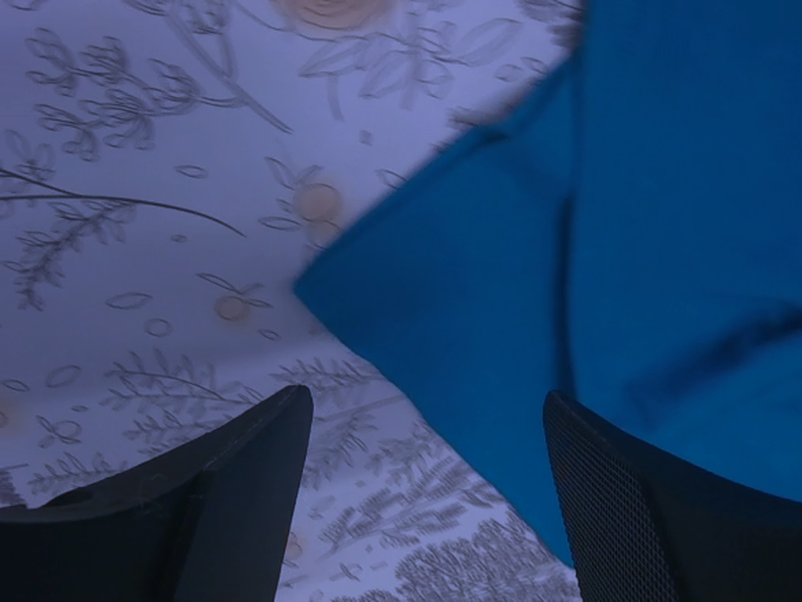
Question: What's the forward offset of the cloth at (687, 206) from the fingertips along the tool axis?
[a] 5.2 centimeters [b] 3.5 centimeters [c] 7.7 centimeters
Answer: c

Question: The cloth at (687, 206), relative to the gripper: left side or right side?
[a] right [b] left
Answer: a

